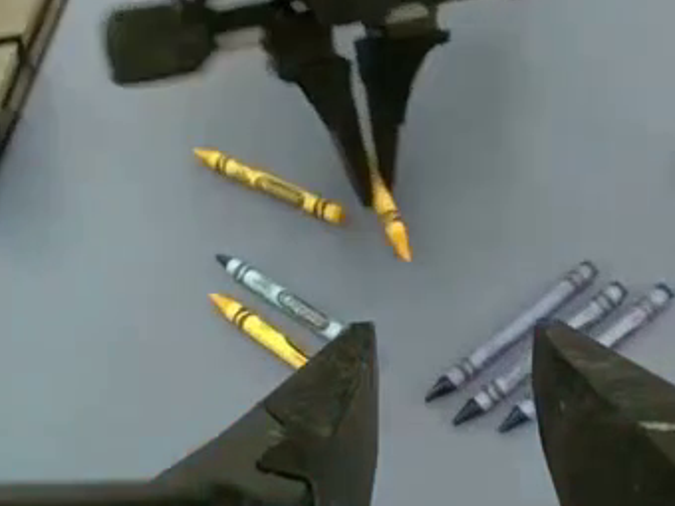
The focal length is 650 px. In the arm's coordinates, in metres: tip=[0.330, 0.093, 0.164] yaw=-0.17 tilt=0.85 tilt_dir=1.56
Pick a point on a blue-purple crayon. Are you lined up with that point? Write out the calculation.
Blue-purple crayon: at (576, 280)
Spot straight below the gripper: (491, 494)
Error right in the picture ≈ 0.042 m
Error up in the picture ≈ 0.085 m
Picture right, in the arm's axes = (cos(yaw), sin(yaw)) = (cos(-0.17), sin(-0.17)) = (0.986, -0.169)
Picture up, in the arm's axes = (-sin(yaw), cos(yaw)) = (0.169, 0.986)
Move = error right × picture right + error up × picture up = 0.042 × (0.986, -0.169) + 0.085 × (0.169, 0.986) = (0.056, 0.077) m
Target = tip + move = (0.330, 0.093) + (0.056, 0.077) = (0.386, 0.170) m
Distance to move = √(0.056² + 0.077²) = 0.095 m
Lined up (within 0.02 m)? 0.095 ≥ 0.02, so no
